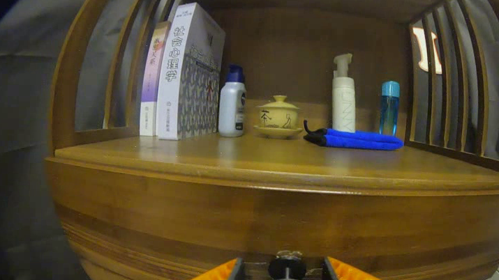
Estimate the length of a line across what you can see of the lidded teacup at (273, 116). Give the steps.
Physical size: about 6.7 cm
Endpoints: (258, 115), (299, 118)
Apparent size = sqrt((299 - 258)^2 + (118 - 115)^2) = 41 px
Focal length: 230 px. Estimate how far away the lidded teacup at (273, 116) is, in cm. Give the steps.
Distance = focal length * physical size / apparent size = 230 * 6.7 / 41 = 37.6 cm
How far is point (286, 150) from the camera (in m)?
0.25
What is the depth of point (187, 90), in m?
0.30
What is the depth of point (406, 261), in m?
0.16
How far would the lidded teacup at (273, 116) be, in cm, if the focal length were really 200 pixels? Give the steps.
Distance = focal length * physical size / apparent size = 200 * 6.7 / 41 = 32.7 cm
